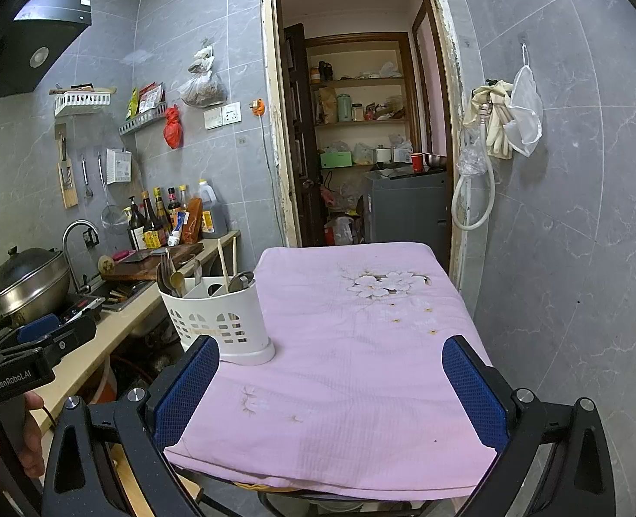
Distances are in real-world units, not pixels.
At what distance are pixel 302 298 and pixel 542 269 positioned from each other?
0.68m

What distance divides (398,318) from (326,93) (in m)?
2.13

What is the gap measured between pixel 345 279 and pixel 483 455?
19.08 inches

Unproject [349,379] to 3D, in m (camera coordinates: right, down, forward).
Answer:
(0.042, 0.165, 0.337)

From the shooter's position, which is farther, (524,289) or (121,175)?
(121,175)

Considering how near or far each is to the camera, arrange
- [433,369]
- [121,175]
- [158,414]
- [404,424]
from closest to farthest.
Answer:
[158,414]
[404,424]
[433,369]
[121,175]

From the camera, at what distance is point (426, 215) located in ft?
4.45

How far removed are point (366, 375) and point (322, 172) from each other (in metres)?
2.06

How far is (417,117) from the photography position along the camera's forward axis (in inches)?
71.80

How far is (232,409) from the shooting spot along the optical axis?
279 mm

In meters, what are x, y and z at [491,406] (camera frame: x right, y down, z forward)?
(0.054, 0.047, 0.061)

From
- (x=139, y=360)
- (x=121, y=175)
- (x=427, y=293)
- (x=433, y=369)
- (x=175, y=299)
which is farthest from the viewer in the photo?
(x=121, y=175)

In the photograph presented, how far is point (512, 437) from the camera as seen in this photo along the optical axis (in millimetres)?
45

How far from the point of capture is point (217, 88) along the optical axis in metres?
0.85

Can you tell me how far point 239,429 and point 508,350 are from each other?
93.4 centimetres

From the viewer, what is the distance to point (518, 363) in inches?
25.99

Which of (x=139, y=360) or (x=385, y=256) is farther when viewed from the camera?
(x=139, y=360)

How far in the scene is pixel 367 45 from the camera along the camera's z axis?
67.45 inches

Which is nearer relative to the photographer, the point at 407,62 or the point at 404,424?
the point at 404,424

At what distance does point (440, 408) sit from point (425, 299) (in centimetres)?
26.2

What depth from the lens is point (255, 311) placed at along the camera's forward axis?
1.240 feet

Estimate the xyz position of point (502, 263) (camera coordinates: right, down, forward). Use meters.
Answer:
(0.686, 0.017, 0.818)

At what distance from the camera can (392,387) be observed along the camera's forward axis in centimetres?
30.9
